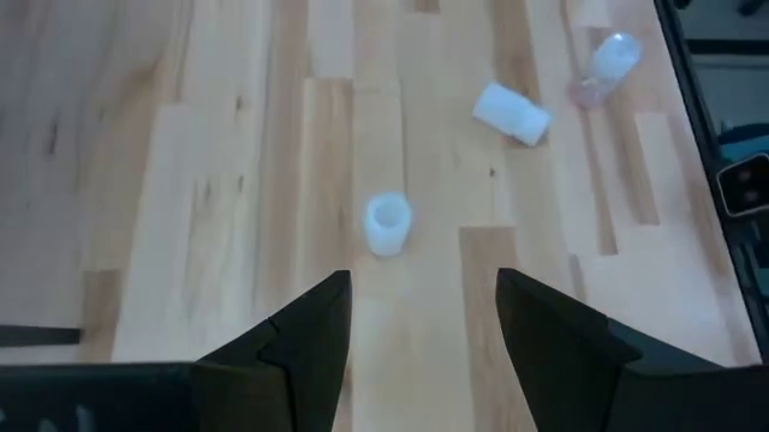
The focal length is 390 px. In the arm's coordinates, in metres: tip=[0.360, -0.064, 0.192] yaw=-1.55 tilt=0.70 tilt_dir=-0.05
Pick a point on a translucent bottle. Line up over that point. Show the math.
Translucent bottle: pixel (618, 53)
Going straight down, the gripper lands at: (388, 335)
Error right in the picture ≈ 0.185 m
Error up in the picture ≈ 0.215 m
Picture right, in the arm's axes = (cos(yaw), sin(yaw)) = (cos(-1.55), sin(-1.55)) = (0.021, -1.000)
Picture up, in the arm's axes = (-sin(yaw), cos(yaw)) = (1.000, 0.021)
Move = error right × picture right + error up × picture up = 0.185 × (0.021, -1.000) + 0.215 × (1.000, 0.021) = (0.219, -0.180) m
Goal = tip + move = (0.360, -0.064) + (0.219, -0.180) = (0.579, -0.244) m
Distance to move = √(0.219² + (-0.180)²) = 0.283 m
Lined up before the move (within 0.02 m)? 0.283 ≥ 0.02, so no
